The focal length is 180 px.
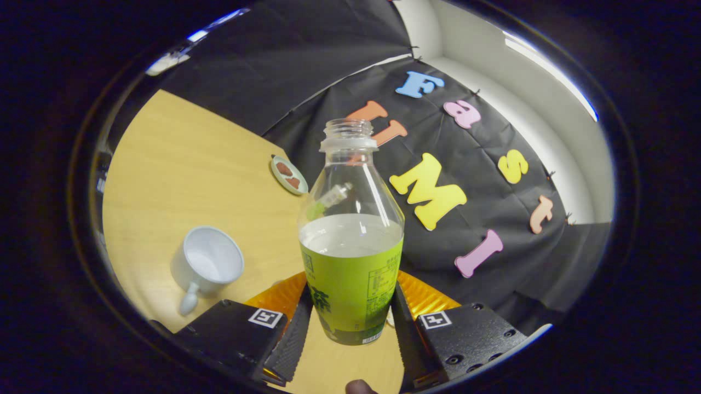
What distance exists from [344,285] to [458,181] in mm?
908

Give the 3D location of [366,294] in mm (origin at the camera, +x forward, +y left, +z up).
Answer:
(89, -6, -63)

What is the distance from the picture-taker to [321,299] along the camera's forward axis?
9.6 centimetres

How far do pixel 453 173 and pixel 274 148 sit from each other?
991 mm

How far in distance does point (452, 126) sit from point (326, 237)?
1078mm

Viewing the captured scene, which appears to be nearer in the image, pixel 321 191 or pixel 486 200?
pixel 321 191

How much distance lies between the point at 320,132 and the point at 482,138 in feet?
3.18

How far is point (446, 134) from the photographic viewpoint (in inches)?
32.75

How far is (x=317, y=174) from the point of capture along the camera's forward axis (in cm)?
88.3

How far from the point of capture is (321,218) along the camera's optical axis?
9.0 cm

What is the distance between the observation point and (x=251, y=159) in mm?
598

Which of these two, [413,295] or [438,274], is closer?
[413,295]

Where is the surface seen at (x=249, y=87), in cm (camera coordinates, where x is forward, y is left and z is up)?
(62.1, 58.1, 71.2)

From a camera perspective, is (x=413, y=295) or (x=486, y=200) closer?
(x=413, y=295)

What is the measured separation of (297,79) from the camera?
74.6 cm

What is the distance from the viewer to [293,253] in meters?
0.44

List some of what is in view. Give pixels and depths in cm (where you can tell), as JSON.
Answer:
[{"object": "worktop", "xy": [181, 158]}, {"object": "bottle", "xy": [350, 262], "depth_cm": 8.3}]

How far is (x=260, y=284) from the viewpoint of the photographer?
0.27m
